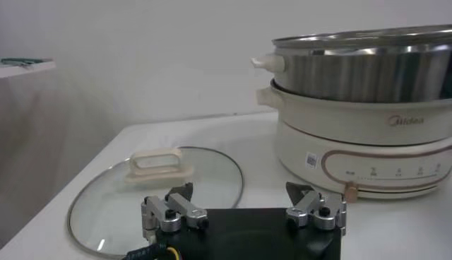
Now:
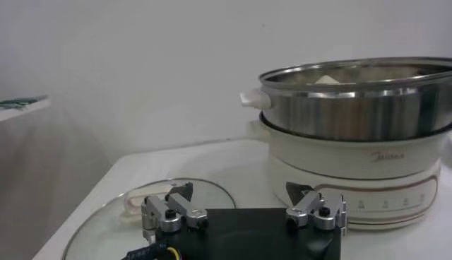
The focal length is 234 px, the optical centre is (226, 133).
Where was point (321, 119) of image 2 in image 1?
[338, 79]
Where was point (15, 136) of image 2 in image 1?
[21, 102]
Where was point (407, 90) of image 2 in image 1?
[435, 47]
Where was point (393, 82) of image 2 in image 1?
[419, 36]
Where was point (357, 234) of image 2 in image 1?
[366, 203]
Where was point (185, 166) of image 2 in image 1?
[191, 137]
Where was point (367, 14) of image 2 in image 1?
out of view
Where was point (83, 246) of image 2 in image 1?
[88, 204]
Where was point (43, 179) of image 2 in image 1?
[49, 146]
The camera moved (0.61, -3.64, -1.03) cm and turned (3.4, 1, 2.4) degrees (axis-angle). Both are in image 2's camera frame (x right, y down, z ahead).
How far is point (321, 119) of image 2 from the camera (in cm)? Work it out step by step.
Match in image 1: (338, 79)
Lens distortion: small
Corrected for the turn = (338, 79) rotated by (-3.4, -1, -2.4) degrees = (330, 89)
Shift in y = 89 - 119 = -30 px
Pixels from centre = 89 - 133 = -44 px
Depth = (focal length · move down - pixels from centre · move ahead) / shift = (234 · (-3.64) - (-44) · (-1.03)) / (-30) = (-851.76 - 45.32) / (-30) = -897.08 / (-30) = 29.9 cm
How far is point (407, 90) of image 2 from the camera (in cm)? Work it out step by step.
Match in image 1: (435, 47)
Lens distortion: small
Corrected for the turn = (435, 47) rotated by (-3.4, -1, -2.4) degrees = (420, 55)
Shift in y = 55 - 90 = -35 px
Pixels from centre = 55 - 133 = -78 px
Depth = (focal length · move down - pixels from centre · move ahead) / shift = (234 · (-3.64) - (-78) · (-1.03)) / (-35) = (-851.76 - 80.34) / (-35) = -932.1 / (-35) = 26.6 cm
